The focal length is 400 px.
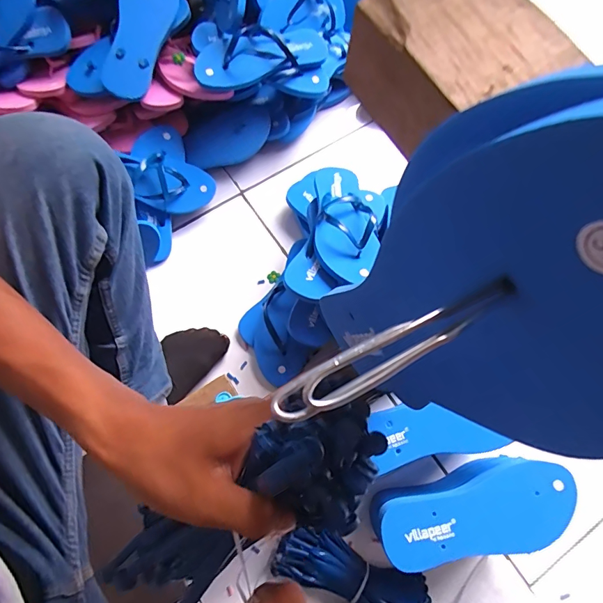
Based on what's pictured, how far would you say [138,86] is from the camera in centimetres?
68.1

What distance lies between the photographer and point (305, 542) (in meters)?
0.549

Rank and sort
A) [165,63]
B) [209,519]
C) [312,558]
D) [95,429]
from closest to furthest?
[209,519]
[95,429]
[312,558]
[165,63]

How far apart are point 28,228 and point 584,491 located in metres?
0.804

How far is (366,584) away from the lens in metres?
0.559

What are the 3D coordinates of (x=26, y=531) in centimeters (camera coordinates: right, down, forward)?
(-24.0, 20.1, 34.9)

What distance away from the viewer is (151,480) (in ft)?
0.708

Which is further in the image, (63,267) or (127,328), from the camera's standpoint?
(127,328)

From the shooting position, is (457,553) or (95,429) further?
(457,553)

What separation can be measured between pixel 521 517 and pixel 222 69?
2.534 feet

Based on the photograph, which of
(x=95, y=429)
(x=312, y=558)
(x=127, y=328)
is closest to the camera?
(x=95, y=429)

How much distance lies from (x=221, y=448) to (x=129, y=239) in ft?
0.859

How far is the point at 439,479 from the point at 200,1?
93.8 cm

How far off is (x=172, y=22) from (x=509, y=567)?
995mm

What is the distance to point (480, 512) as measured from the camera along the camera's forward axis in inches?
18.67

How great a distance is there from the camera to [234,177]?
2.527 ft

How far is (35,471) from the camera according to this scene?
35.3 centimetres

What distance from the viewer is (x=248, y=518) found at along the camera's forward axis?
7.87 inches

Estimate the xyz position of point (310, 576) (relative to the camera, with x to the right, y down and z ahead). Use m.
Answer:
(0.013, 0.372, 0.541)

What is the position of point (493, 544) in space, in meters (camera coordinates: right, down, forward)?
(0.222, 0.281, 0.464)

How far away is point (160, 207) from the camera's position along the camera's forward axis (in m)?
0.693

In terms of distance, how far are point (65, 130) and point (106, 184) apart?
47 mm

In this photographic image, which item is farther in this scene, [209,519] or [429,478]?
[429,478]
